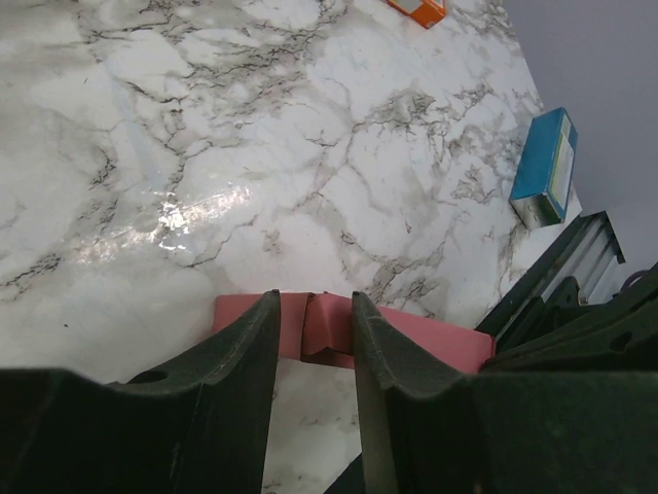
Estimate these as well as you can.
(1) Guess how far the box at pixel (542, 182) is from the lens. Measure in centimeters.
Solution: 43.9
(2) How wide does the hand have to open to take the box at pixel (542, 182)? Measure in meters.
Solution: 0.063
